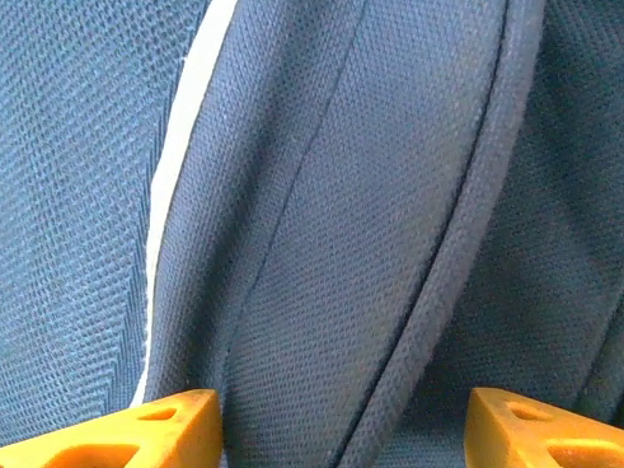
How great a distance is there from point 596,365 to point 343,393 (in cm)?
5.4

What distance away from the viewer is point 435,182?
0.070 meters

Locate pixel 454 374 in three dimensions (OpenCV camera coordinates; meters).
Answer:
(0.031, 0.030, 0.106)

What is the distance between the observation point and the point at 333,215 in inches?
3.15

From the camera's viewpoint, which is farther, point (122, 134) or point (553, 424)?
point (122, 134)

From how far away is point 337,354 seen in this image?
3.05 inches

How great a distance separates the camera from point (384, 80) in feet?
0.247

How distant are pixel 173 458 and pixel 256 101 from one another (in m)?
0.056

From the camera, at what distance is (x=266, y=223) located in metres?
0.090

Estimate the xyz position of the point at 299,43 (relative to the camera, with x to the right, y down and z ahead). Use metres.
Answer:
(-0.002, -0.031, 0.082)

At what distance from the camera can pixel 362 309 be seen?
76mm

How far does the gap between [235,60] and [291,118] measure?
13 mm

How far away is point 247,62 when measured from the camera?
0.271 ft

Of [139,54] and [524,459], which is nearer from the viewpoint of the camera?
[524,459]

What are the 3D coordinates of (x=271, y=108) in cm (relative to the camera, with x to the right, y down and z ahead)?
(-0.7, -2.1, 8.4)

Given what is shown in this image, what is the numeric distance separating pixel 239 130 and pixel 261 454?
55 millimetres

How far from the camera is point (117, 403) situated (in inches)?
4.56

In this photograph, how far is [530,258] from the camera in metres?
0.096

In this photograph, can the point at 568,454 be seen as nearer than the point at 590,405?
Yes

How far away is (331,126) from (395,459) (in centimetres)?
7.7
